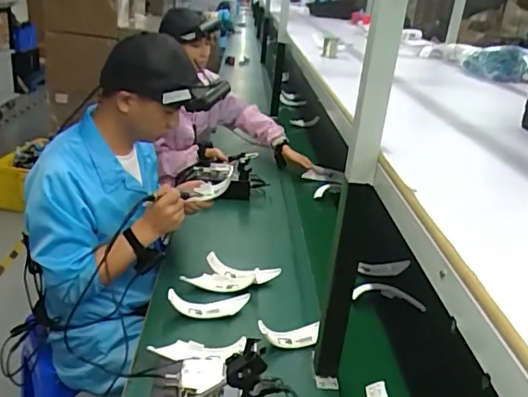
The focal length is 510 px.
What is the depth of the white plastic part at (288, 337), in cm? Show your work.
Endpoints: (258, 328), (319, 329)
Real size ≈ 12.5 cm
Size in the image = √((319 - 258)² + (329 - 328)²) = 61 px
Depth = focal length · real size / size in the image = 510 · 12.5 / 61 = 104.5 cm
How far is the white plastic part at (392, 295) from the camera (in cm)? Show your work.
Endpoints: (351, 295), (425, 307)
Real size ≈ 18.3 cm
Size in the image = √((425 - 351)² + (307 - 295)²) = 75 px
Depth = focal length · real size / size in the image = 510 · 18.3 / 75 = 124.4 cm
